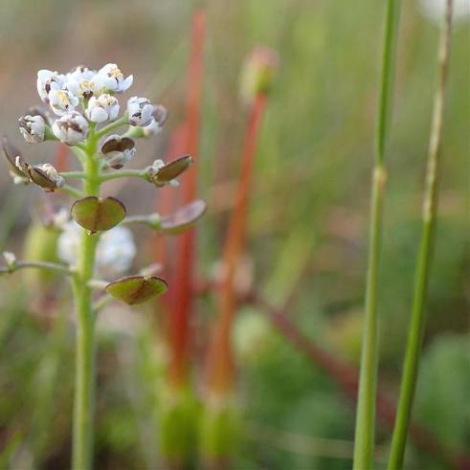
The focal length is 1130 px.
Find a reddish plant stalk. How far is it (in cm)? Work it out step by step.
Position in the image: (189, 237)
Opposite edges: (177, 387), (200, 11)
Apparent size = √((200 - 177)² + (387 - 11)²) = 377 px
True size ≈ 2.8 cm
Depth = focal length · true size / apparent size = 1130 · 2.8 / 377 = 8.4 cm
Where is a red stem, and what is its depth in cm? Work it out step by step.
Position in the image: (231, 259)
Opposite edges: (213, 391), (259, 93)
Apparent size = √((259 - 213)² + (391 - 93)²) = 302 px
True size ≈ 2.2 cm
Depth = focal length · true size / apparent size = 1130 · 2.2 / 302 = 8.2 cm
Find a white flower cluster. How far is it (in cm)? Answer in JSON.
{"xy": [86, 105], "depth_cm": 5.7}
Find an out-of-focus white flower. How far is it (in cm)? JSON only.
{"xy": [105, 252], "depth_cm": 6.6}
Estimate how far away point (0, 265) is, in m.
0.06
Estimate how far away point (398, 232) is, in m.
0.11
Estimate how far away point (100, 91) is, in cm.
5.6
